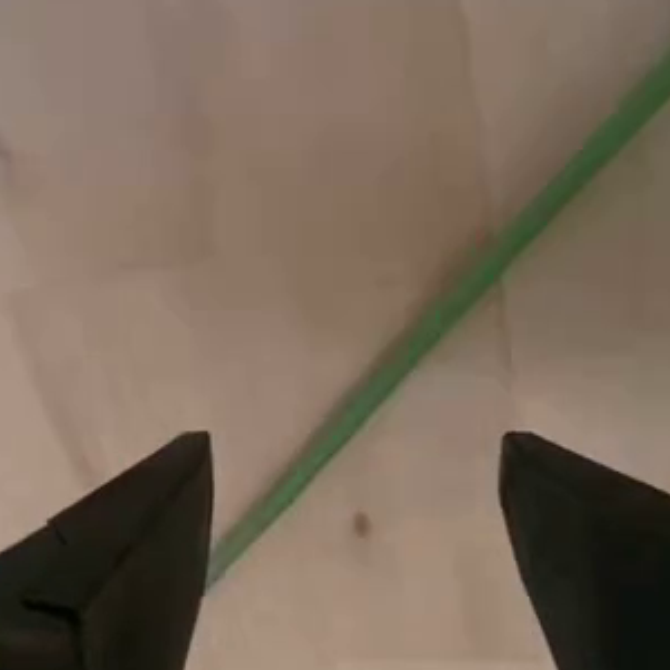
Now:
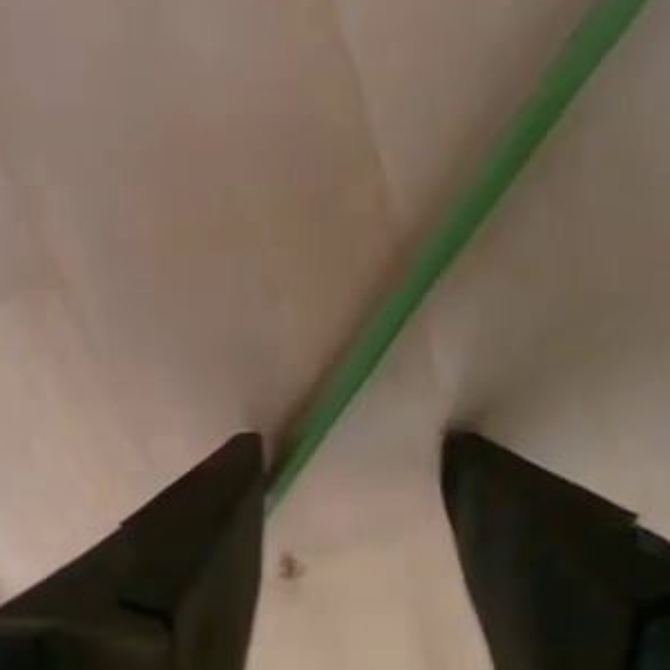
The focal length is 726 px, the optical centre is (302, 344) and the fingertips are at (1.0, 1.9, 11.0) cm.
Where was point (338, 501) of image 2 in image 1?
[402, 467]
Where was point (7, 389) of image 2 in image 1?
[148, 341]
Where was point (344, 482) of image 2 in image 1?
[408, 448]
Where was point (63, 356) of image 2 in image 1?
[197, 317]
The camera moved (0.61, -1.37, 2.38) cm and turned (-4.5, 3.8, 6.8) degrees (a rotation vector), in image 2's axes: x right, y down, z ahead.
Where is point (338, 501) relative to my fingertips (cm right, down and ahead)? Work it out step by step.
Match in image 1: (402, 467)
Lens distortion: small
Without the rotation = (402, 467) rotated by (4.5, -3.8, -6.8) degrees = (363, 399)
Disparity in y = 399 − 501 = -102 px
Pixels from centre = 399 − 344 = 55 px
Depth = (focal length × move down − pixels from centre × move ahead) / disparity = (726 × (-1.37) − 55 × 2.38) / (-102) = (-994.62 − 130.9) / (-102) = -1125.52 / (-102) = 11.0 cm
Right of the camera = (x − centre x) × depth / focal length = (338 − 302) × 11.0 / 726 = 0.5 cm
Down from the camera = (y − centre y) × depth / focal length = (501 − 344) × 11.0 / 726 = 2.4 cm
Offset = (right, down, depth) − fingertips = (0.5, 2.4, 11.0) − (1.0, 1.9, 11.0) = (-0.5, 0.5, 0.0) cm
Is that point where the fingertips would close? yes
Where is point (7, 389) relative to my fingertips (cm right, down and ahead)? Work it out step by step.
Match in image 1: (148, 341)
Lens distortion: small
Without the rotation = (148, 341) rotated by (4.5, -3.8, -6.8) degrees = (94, 305)
Disparity in x = 94 − 7 = 87 px
Pixels from centre = 94 − 302 = -208 px
Depth = (focal length × move right − pixels from centre × move ahead) / disparity = (726 × 0.61 − (-208) × 2.38) / 87 = (442.86 − (-495.04)) / 87 = 937.9 / 87 = 10.8 cm
Right of the camera = (x − centre x) × depth / focal length = (7 − 302) × 10.8 / 726 = -4.4 cm
Down from the camera = (y − centre y) × depth / focal length = (389 − 344) × 10.8 / 726 = 0.7 cm
Offset = (right, down, depth) − fingertips = (-4.4, 0.7, 10.8) − (1.0, 1.9, 11.0) = (-5.4, -1.2, -0.2) cm
Is that point where the fingertips would close? no
